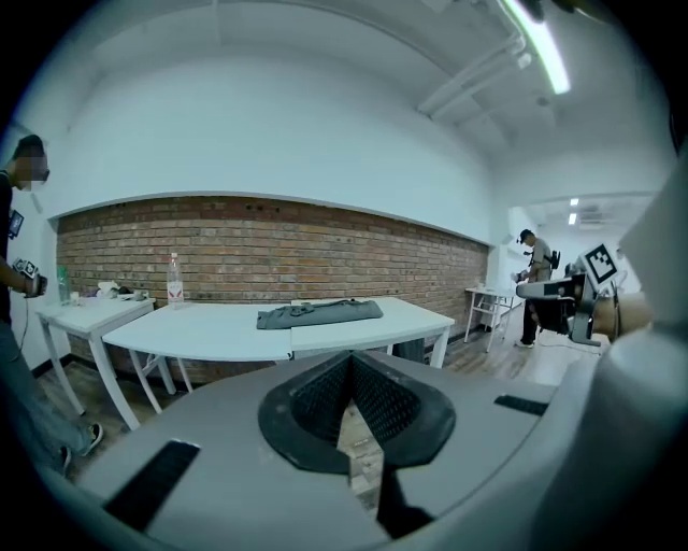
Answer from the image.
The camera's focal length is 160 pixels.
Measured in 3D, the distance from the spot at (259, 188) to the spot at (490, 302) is 297 cm.
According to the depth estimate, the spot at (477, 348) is 170 cm from the camera.
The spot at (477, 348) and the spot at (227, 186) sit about 301 cm from each other.
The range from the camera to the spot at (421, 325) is 70 cm.
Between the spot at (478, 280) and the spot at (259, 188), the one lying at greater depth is the spot at (478, 280).
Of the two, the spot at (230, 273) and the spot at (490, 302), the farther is the spot at (490, 302).
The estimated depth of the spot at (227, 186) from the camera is 75 cm.
